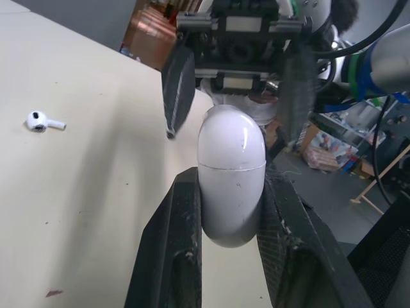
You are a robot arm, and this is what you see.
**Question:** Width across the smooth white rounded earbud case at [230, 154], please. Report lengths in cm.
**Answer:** about 1.9 centimeters

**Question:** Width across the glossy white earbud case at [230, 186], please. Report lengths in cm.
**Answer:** about 1.9 centimeters

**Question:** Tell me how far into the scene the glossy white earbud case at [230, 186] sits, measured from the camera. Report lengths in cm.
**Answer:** about 7.1 centimeters

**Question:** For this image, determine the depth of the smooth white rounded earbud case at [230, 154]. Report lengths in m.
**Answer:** about 0.071 meters

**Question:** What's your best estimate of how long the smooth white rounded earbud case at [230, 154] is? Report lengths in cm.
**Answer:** about 4.4 centimeters

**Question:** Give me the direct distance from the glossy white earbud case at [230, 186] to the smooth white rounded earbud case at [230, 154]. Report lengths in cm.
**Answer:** about 0.9 centimeters

